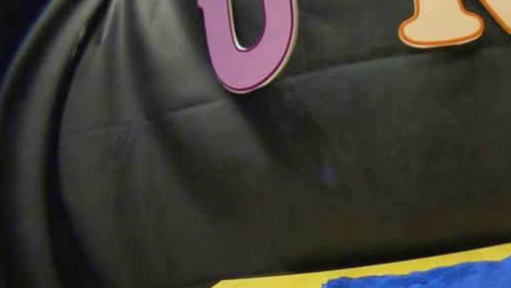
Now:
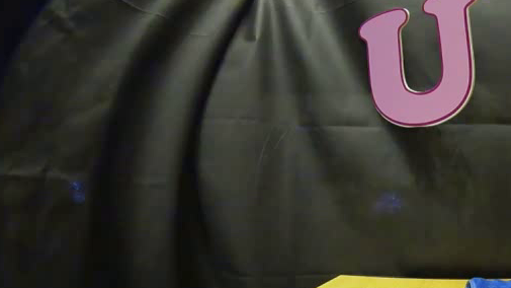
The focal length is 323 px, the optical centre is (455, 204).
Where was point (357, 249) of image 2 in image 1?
[230, 249]
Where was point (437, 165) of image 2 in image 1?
[285, 130]
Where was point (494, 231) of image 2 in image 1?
[369, 204]
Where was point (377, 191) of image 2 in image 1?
[228, 177]
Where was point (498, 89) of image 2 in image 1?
[342, 22]
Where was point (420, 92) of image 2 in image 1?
[249, 47]
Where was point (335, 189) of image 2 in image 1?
[189, 184]
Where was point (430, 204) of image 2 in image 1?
[286, 182]
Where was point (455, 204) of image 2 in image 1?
[314, 177]
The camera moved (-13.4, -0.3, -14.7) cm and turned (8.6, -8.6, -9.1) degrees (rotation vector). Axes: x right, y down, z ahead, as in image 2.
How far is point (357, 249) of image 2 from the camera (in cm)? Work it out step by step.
Same point in image 1: (230, 249)
Lens distortion: too large to triangulate
Estimated depth ≈ 64.5 cm
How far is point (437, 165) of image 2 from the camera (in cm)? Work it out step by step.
Same point in image 1: (285, 130)
Lens distortion: too large to triangulate
Estimated depth ≈ 61.2 cm
